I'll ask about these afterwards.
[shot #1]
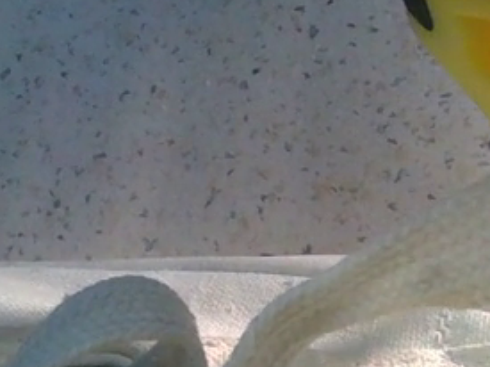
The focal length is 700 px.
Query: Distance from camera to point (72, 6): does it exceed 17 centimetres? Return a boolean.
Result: True
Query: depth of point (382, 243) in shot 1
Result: 8.7 centimetres.
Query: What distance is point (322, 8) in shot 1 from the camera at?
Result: 21.9 centimetres.
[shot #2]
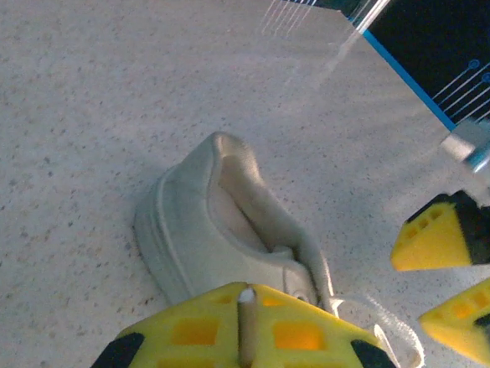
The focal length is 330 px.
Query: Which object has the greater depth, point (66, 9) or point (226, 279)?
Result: Point (66, 9).
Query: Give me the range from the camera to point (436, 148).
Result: 55.4 centimetres.
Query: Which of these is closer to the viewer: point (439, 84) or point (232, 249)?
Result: Point (232, 249).
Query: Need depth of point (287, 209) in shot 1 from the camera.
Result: 19.9 centimetres.
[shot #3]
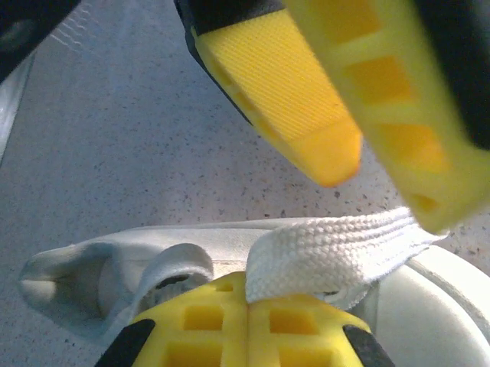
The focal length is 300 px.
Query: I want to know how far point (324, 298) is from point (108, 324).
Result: 10.1 centimetres.
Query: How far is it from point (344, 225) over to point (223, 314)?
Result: 3.7 centimetres.
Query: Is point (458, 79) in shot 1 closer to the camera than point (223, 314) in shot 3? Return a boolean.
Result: False
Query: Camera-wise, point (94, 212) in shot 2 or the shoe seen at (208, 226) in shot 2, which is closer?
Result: The shoe seen at (208, 226) in shot 2.
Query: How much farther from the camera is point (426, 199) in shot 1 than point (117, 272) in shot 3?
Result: 4.6 centimetres.
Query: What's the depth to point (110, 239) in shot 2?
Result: 21.7 centimetres.
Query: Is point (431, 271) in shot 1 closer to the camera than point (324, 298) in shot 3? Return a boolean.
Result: True
